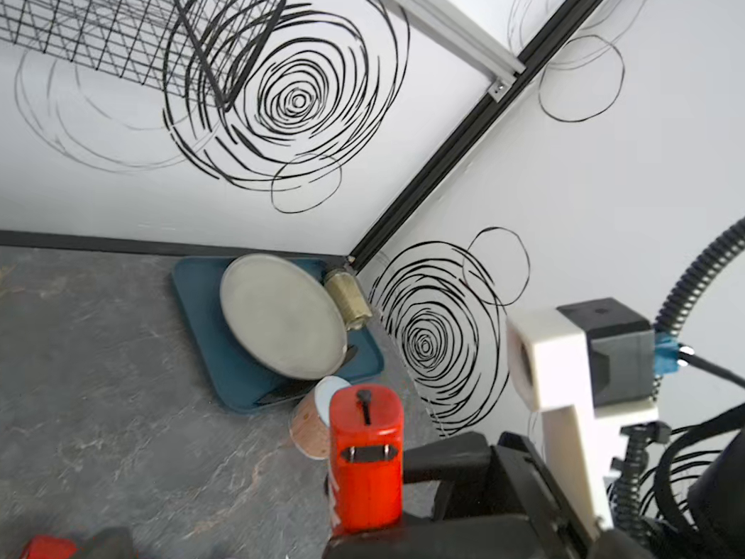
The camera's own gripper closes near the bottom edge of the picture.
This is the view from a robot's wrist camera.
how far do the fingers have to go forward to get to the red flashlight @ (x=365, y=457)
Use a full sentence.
Along the tool axis, the red flashlight @ (x=365, y=457) sits beyond the tool tip by 7 cm.
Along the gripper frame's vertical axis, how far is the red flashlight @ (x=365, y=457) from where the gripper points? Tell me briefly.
Shift 5 cm down.
